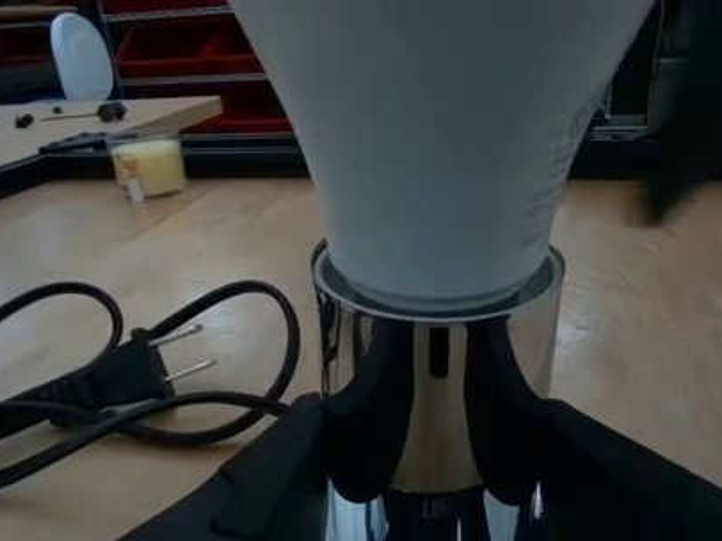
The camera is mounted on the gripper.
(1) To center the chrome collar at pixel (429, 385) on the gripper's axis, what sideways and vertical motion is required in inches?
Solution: Left by 0.1 in; up by 0.8 in.
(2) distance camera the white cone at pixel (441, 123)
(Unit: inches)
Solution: 2.5 in.
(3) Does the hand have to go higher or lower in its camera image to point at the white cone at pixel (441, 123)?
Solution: Up.
